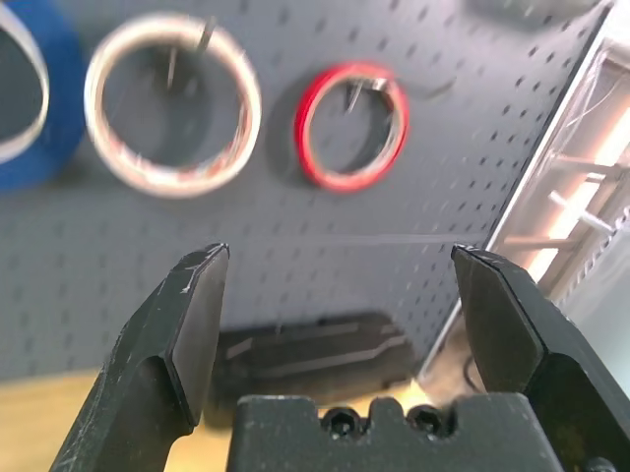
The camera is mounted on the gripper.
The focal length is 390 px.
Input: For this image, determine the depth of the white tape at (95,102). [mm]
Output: Approx. 185mm.
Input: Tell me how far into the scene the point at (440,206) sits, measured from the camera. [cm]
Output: Approx. 37.6cm.
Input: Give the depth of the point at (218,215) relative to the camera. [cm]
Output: Approx. 28.5cm.
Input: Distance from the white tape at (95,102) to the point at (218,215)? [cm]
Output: Approx. 11.7cm.
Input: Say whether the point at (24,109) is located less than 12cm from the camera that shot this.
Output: Nope.
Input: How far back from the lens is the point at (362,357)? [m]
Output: Approx. 0.349m.
